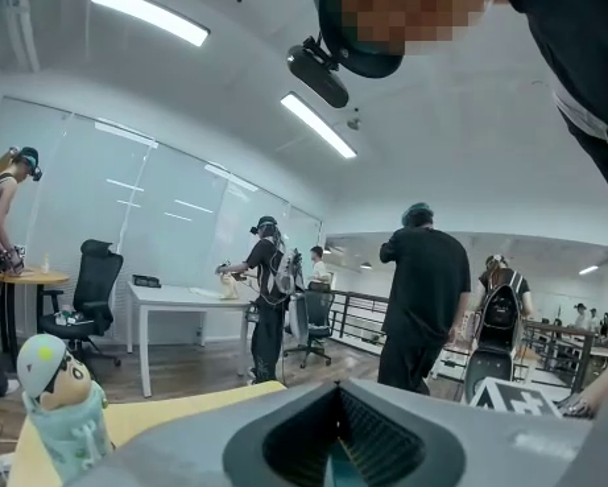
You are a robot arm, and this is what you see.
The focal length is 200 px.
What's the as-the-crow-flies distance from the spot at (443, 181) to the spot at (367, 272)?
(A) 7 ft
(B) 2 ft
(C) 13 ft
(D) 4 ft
(A) 7 ft
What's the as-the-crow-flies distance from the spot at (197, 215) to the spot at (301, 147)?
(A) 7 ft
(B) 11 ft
(A) 7 ft
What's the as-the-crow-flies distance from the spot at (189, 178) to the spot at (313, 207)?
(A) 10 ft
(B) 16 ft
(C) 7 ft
(C) 7 ft
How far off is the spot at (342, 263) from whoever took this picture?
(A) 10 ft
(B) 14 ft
(B) 14 ft
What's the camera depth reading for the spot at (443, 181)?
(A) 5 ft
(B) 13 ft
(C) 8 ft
(C) 8 ft
